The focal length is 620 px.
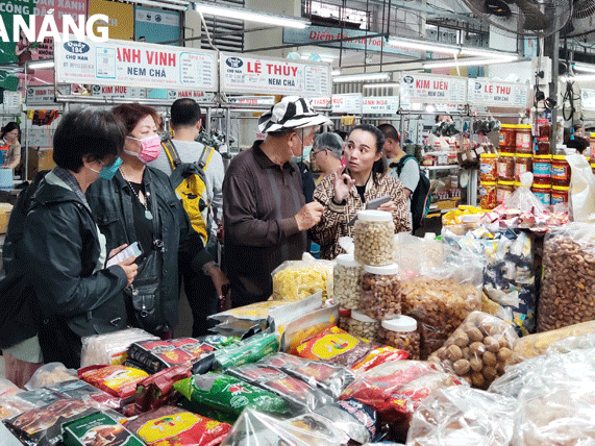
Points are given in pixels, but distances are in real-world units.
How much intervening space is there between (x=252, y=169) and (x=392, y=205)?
28.7 inches

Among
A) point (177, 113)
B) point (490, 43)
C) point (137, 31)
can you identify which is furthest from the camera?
point (490, 43)

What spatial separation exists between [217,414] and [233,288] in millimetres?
1893

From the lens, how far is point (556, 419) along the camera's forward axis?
3.87 feet

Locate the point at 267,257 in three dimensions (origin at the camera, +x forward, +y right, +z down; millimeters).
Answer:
(3163, -154, 178)

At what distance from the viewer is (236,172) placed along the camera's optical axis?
3.13 m

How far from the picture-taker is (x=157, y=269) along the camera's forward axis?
2914 mm

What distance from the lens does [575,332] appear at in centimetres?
199

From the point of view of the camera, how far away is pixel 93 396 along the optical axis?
1520mm

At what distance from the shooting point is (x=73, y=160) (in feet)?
7.50

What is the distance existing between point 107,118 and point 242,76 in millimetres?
3376

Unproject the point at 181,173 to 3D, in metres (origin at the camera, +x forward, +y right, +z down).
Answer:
(3.97, -0.74, -0.32)

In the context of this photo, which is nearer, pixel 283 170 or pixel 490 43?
pixel 283 170

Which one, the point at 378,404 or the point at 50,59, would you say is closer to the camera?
the point at 378,404

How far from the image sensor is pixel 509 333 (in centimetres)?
184

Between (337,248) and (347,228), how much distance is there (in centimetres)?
12

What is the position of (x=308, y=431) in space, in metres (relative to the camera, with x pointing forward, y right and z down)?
(1.26, 0.02, 0.42)

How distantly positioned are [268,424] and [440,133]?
10129 mm

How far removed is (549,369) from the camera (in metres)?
1.49

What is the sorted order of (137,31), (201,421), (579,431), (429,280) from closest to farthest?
(579,431) → (201,421) → (429,280) → (137,31)

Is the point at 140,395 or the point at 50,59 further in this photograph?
the point at 50,59

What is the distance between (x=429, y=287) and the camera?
6.88 feet

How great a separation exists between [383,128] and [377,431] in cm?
507
